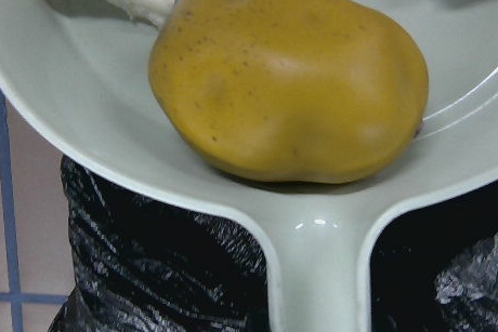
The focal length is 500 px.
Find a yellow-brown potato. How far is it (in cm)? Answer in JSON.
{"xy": [288, 81], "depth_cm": 15.5}
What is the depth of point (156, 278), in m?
0.36
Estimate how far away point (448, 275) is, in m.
0.36
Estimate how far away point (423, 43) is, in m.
0.20
